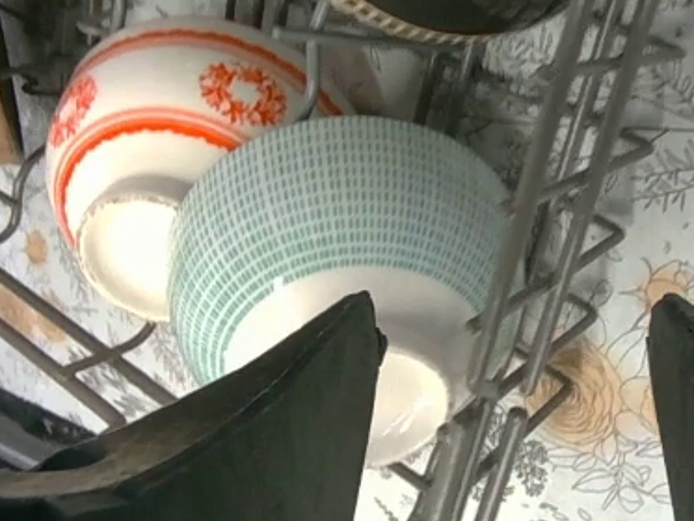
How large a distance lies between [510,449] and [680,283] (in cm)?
8.5

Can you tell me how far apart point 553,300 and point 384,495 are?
15.2 centimetres

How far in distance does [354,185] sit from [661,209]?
0.10m

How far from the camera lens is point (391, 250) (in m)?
0.20

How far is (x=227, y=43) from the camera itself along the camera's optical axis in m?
0.26

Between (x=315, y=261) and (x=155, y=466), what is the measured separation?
4.99 inches

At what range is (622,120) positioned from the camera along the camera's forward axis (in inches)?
9.24

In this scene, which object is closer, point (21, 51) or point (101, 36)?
point (101, 36)

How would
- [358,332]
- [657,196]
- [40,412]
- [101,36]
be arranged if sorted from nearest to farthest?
[358,332] < [657,196] < [101,36] < [40,412]

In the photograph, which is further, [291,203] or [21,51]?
[21,51]

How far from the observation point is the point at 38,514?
5.2 cm

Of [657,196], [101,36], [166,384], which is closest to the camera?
[657,196]

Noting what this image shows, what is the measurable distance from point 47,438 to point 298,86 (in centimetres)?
36.1

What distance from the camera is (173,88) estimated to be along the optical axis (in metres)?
0.25

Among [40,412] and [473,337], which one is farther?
[40,412]

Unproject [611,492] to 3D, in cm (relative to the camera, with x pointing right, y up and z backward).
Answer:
(9.1, -8.1, -27.1)

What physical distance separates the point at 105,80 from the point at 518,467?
19.2 cm

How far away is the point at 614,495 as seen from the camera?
0.27 meters

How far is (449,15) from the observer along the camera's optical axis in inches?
7.17

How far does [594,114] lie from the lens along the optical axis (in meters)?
0.23

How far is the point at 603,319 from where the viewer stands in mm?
257

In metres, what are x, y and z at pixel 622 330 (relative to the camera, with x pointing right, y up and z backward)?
(0.090, -0.023, -0.253)

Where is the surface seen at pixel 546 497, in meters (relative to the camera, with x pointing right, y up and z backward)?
(0.073, -0.087, -0.290)
